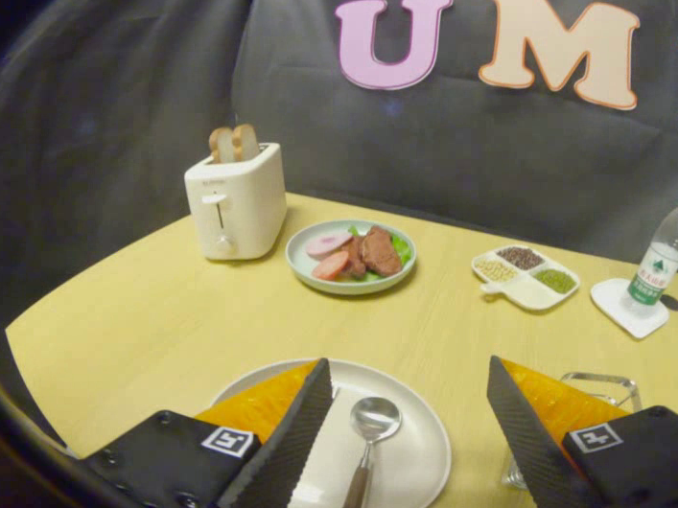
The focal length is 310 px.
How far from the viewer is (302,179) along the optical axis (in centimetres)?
89.5

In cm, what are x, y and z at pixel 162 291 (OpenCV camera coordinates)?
(-29.7, 7.2, 45.9)

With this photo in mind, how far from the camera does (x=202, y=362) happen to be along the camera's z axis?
0.34 m

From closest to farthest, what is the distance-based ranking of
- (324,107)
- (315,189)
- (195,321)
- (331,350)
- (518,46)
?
(331,350) < (195,321) < (518,46) < (324,107) < (315,189)

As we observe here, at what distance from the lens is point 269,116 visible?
841 millimetres

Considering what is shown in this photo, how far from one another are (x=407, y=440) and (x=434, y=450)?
0.095 ft

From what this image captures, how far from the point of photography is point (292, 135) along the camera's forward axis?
83.6cm

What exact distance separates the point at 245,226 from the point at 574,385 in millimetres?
531

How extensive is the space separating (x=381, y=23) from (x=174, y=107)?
630 mm

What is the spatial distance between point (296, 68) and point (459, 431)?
0.95 m

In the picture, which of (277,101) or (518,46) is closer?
(518,46)

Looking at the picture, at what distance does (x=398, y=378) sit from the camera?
1.035 feet

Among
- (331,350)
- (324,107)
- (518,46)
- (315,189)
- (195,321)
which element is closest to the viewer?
(331,350)

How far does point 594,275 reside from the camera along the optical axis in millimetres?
451

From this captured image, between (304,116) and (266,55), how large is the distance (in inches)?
11.07

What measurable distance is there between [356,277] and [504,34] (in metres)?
0.67

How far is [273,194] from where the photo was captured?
57.3 cm

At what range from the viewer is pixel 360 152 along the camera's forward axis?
2.521 feet

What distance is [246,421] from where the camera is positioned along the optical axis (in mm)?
93

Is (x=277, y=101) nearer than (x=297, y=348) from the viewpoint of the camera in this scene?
No

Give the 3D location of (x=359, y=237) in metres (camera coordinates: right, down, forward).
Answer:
(0.036, -0.034, 0.564)

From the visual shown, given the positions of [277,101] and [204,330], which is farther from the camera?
[277,101]

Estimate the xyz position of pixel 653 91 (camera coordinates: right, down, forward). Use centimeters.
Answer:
(63.7, -40.9, 31.5)
